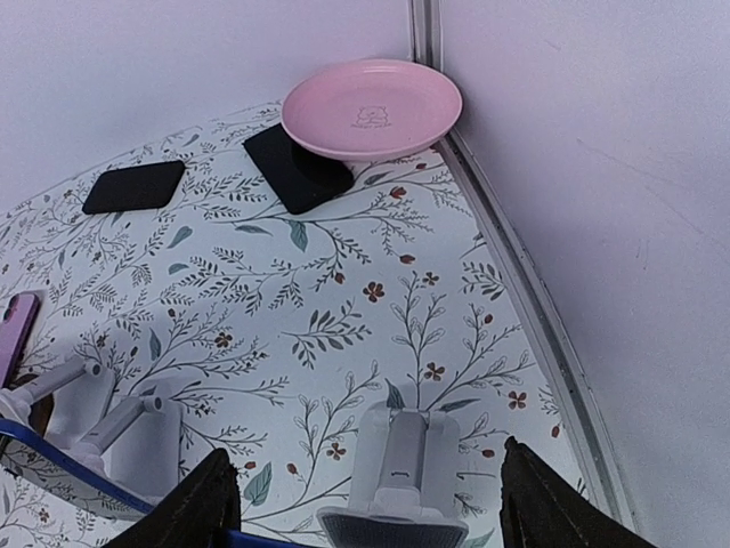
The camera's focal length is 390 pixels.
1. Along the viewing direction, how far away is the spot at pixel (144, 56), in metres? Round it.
It's about 0.37 m away.
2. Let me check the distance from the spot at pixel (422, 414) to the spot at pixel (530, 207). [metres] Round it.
Estimated: 0.21 m.
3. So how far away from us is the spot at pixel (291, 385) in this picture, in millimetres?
Somewhere near 270 mm.
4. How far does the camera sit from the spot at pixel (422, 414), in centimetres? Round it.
Approximately 23 cm.
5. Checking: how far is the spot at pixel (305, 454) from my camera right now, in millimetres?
I'd estimate 242 mm.
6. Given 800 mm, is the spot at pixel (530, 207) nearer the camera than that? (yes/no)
yes
